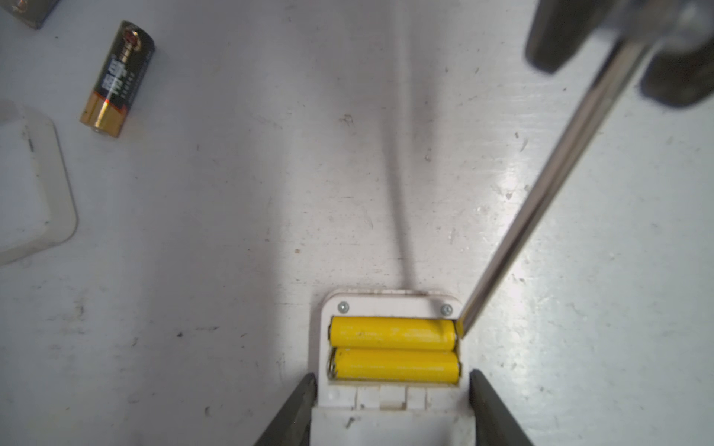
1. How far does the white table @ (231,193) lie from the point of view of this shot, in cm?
10.3 centimetres
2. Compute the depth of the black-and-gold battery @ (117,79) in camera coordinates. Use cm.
10.2 centimetres
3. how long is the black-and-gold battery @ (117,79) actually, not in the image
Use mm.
43 millimetres
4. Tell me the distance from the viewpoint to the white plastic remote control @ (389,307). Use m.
0.088 metres
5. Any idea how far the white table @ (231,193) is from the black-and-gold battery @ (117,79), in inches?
2.5 inches
